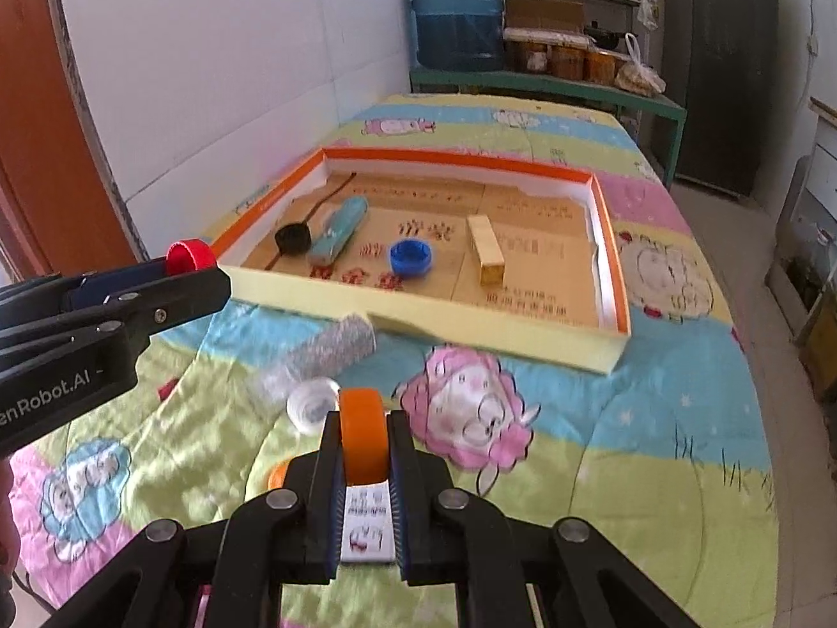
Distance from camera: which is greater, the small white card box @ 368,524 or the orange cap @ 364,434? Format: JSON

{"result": "small white card box"}

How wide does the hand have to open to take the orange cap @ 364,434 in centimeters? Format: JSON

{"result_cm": 1.2}

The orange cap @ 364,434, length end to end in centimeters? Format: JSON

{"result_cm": 2.7}

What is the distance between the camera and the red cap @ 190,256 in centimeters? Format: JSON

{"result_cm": 15.5}

